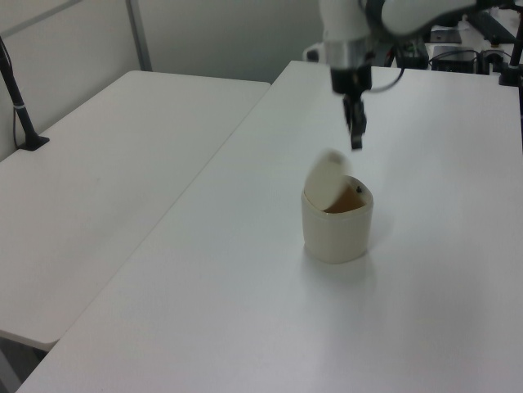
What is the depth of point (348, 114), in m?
0.940
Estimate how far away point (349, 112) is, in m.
0.934
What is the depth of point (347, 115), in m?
0.941
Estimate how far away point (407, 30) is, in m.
0.739
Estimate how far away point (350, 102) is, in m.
0.908
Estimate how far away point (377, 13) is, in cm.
73.9
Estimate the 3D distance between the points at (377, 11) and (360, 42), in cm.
10.9
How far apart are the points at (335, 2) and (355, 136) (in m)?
0.260
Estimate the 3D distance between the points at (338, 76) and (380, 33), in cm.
14.1
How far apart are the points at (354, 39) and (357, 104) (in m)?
0.120
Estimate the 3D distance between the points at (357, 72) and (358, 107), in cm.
6.5
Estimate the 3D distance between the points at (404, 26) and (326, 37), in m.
0.165
